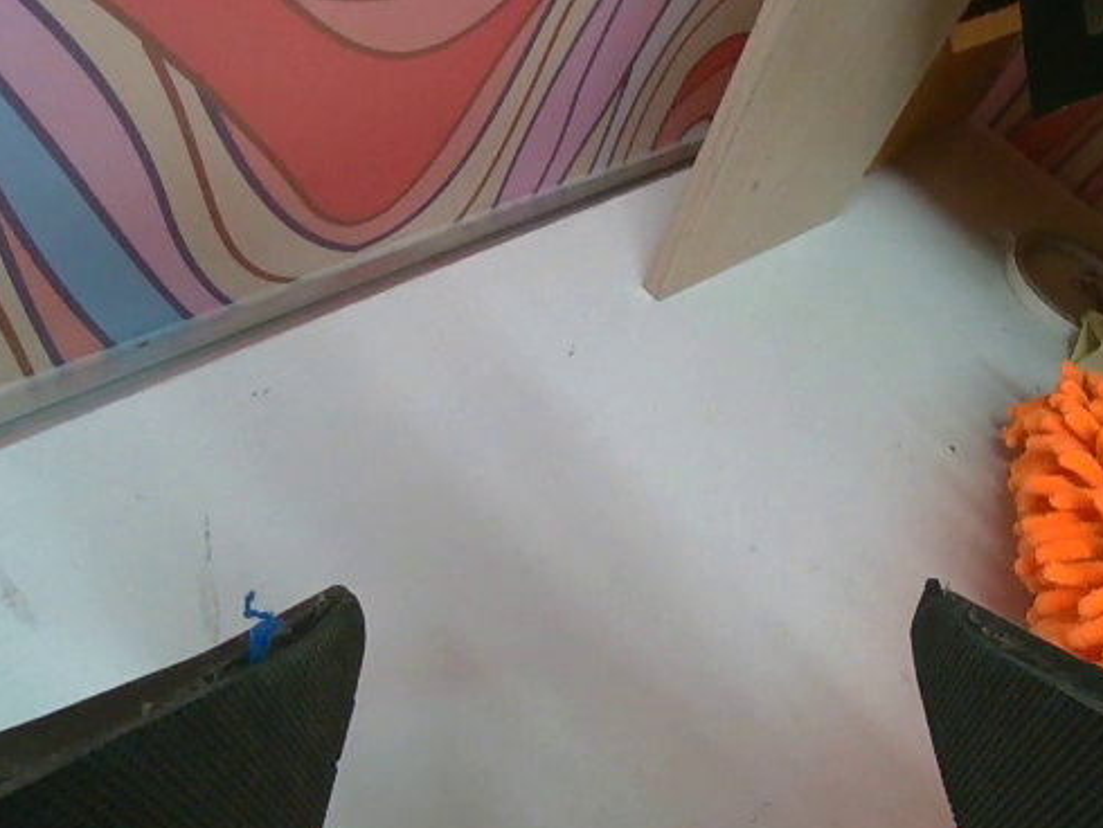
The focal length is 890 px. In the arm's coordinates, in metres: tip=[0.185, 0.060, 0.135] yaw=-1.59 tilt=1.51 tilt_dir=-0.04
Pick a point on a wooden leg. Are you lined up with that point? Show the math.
Wooden leg: pixel (849, 34)
Spot straight below the gripper: (492, 822)
Offset right in the image ~ 0.085 m
Offset up in the image ~ 0.263 m
Image right, in the arm's axes = (cos(yaw), sin(yaw)) = (cos(-1.59), sin(-1.59)) = (-0.019, -1.000)
Image up, in the arm's axes = (-sin(yaw), cos(yaw)) = (1.000, -0.019)
Move = offset right * image right + offset up * image up = 0.085 * (-0.019, -1.000) + 0.263 * (1.000, -0.019) = (0.261, -0.090) m
Target = tip + move = (0.185, 0.060) + (0.261, -0.090) = (0.446, -0.030) m
Length of the move = sqrt(0.261**2 + (-0.090)**2) = 0.276 m
Lined up (within 0.02 m)? 0.276 >= 0.02, so no
